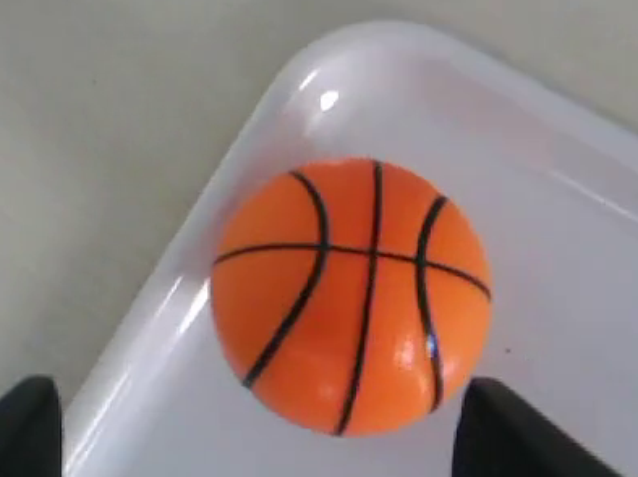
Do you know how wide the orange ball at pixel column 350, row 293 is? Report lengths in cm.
5.6

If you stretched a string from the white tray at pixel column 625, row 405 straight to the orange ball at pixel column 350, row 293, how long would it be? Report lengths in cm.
8.4

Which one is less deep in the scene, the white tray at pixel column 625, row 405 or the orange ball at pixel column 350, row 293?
orange ball

